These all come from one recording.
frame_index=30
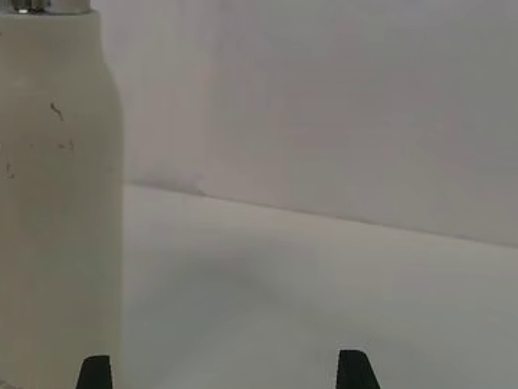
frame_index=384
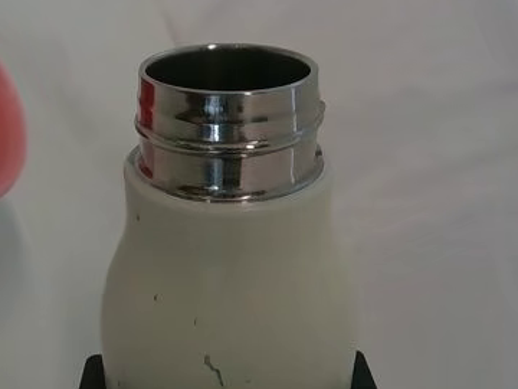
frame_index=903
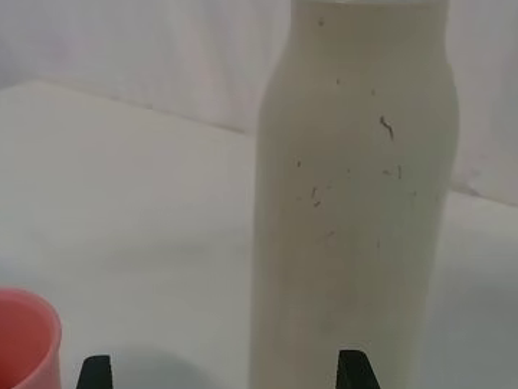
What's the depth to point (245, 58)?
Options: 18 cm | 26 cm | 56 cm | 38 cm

56 cm

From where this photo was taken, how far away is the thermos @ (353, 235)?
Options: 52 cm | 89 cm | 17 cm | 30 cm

17 cm

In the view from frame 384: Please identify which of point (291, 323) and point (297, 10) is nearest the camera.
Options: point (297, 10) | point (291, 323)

point (291, 323)

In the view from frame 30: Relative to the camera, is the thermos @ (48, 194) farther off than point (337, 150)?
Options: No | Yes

No

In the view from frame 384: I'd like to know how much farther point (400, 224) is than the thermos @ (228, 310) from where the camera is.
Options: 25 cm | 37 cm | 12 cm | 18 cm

37 cm

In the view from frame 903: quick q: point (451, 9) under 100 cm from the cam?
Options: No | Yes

Yes

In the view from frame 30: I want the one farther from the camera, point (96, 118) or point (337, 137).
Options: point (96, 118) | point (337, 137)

point (337, 137)

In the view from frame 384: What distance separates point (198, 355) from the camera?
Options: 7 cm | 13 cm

13 cm

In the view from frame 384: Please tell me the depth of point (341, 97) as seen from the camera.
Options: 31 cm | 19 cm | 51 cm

51 cm

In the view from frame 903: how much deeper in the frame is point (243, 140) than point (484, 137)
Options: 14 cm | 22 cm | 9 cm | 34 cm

14 cm

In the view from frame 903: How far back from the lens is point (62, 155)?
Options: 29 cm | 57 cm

57 cm

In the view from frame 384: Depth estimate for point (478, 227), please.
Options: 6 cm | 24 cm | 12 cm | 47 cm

47 cm

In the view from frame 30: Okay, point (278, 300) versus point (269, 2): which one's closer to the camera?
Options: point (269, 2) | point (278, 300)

point (278, 300)

